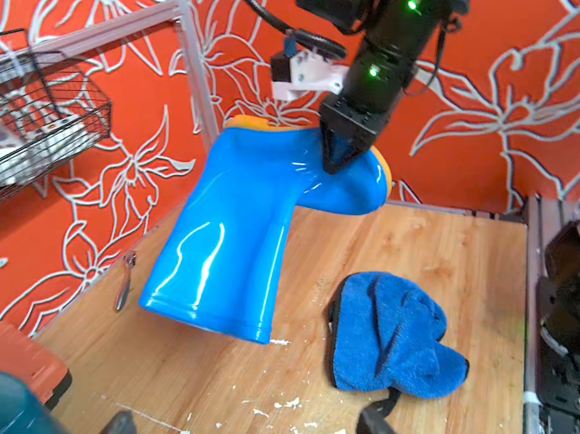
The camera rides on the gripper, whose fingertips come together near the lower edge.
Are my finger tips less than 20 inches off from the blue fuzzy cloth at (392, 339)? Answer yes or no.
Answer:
Yes.
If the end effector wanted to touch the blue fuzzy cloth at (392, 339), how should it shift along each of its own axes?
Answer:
Right: 7.5 inches, then down: 8.5 inches, then forward: 10.4 inches.
